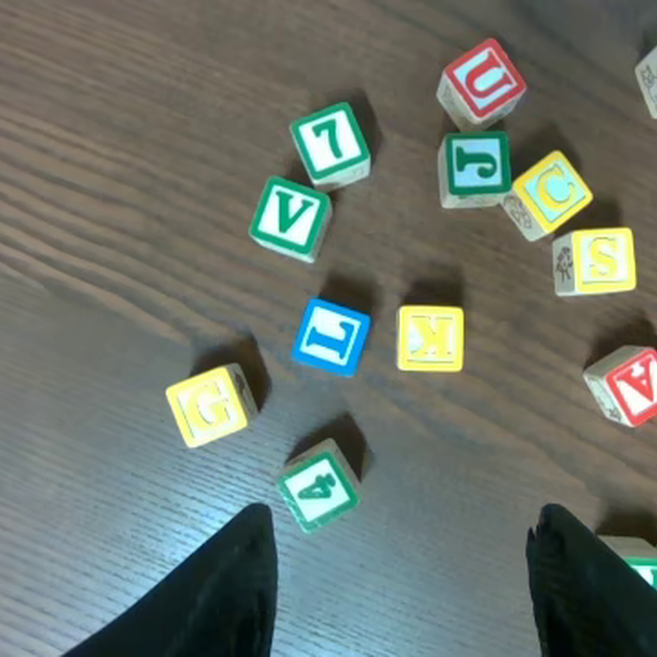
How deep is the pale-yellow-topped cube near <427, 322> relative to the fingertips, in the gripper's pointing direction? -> 180 mm
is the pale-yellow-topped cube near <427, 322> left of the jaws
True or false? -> false
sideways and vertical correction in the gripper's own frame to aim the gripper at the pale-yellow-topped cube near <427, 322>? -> right: 14 mm and down: 47 mm
